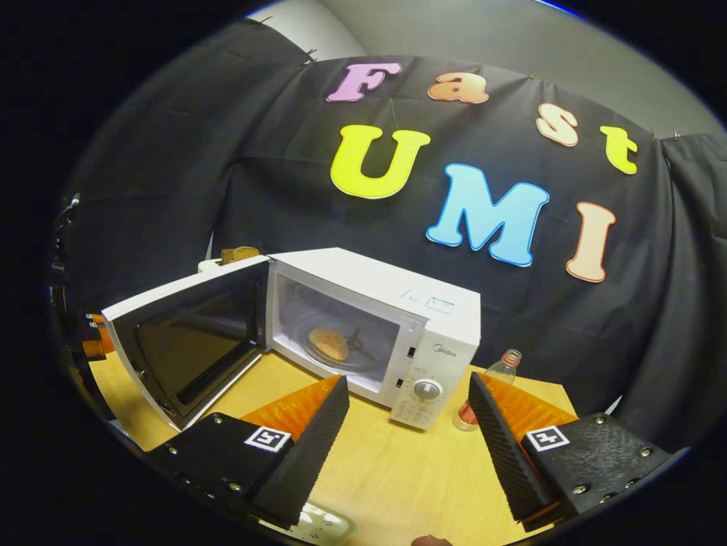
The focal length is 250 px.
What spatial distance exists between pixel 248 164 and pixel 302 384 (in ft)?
3.280

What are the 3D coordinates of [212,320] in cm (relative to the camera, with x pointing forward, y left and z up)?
(34.5, 26.0, -8.6)

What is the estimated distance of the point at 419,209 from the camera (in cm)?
71.9

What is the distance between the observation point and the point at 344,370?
451mm

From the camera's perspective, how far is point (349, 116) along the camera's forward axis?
76.1 centimetres

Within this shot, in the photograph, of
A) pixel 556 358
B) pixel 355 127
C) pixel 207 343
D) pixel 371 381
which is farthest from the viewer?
pixel 355 127

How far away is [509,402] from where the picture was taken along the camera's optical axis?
0.089m

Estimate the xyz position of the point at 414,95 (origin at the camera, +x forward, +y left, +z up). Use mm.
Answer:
(670, -147, 769)

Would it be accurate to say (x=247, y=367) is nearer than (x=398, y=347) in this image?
No

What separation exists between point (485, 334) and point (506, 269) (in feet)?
0.791

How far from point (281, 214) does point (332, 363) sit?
0.694m

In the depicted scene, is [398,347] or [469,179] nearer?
[398,347]

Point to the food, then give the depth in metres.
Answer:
(329, 343), 0.486 metres

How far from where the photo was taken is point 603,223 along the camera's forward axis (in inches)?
18.58

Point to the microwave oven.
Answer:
(378, 334)

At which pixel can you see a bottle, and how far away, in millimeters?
[504, 370], 326 millimeters

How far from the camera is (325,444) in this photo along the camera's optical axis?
0.088 meters

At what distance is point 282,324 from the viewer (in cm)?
52.0

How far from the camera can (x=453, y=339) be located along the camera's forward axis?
0.291m

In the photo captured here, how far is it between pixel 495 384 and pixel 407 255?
65.6cm
